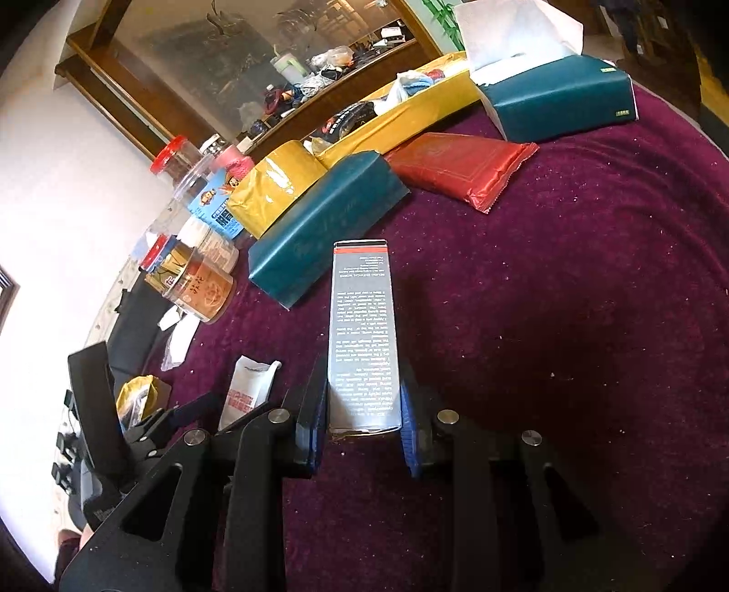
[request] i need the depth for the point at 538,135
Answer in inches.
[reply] 6.5
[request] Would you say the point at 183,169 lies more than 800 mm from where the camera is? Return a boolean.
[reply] False
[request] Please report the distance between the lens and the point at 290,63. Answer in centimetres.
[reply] 86.0
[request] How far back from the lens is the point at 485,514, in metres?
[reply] 0.044
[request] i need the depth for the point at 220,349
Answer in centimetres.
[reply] 29.3
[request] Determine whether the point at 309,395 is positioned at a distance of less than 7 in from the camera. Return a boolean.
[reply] True
